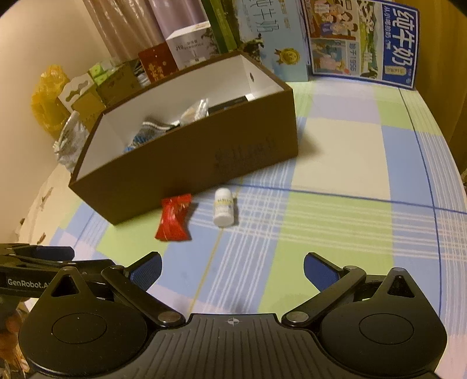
**Question:** Which is bigger in real life, the small white bottle or the brown box at (245, 137)?
**Answer:** brown box

**Question:** In the displayed image, does the red candy lie down or up relative to the brown box at (245, 137)?
**Answer:** down

**Question:** What horizontal direction, left or right, takes the red candy to the brown box at (245, 137) in this picture?
**Answer:** right

**Question:** Which 3D move takes the brown box at (245, 137) to the small white bottle at (222, 219), stated as camera left/right, up/down and forward/back distances? Use cm.
**Answer:** left 2.9, down 10.6, forward 0.1

